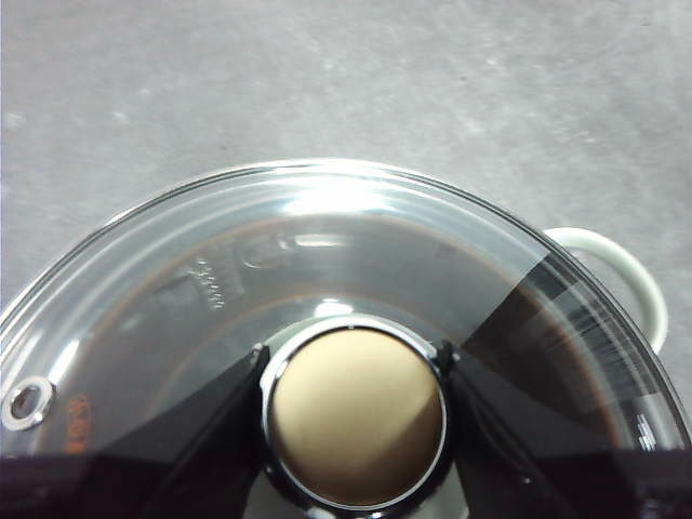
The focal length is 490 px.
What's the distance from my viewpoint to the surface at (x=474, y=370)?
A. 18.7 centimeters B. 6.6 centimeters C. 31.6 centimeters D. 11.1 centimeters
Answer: D
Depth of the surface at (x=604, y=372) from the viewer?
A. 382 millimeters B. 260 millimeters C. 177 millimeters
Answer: C
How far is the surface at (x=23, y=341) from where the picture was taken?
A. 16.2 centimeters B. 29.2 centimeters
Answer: A
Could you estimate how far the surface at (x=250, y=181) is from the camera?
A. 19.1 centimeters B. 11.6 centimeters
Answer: A
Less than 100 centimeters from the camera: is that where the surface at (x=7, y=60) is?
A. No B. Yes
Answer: B
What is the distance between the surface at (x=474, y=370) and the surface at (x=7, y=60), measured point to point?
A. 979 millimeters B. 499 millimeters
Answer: B
